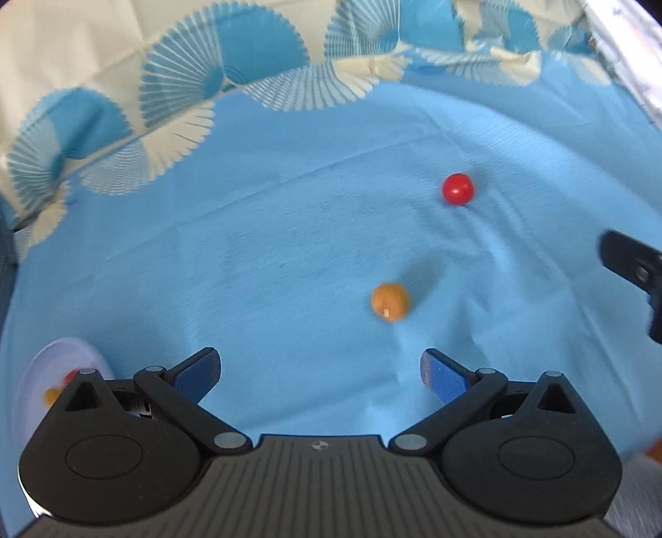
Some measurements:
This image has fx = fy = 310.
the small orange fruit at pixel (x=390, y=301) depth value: 20.8 centimeters.
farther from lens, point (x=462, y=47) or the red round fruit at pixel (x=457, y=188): Point (x=462, y=47).
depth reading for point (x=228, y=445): 5.9 centimeters.
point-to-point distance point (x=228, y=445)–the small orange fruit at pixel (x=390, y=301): 16.5 centimeters.
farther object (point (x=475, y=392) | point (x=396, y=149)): Point (x=396, y=149).
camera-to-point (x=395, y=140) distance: 31.0 centimeters.
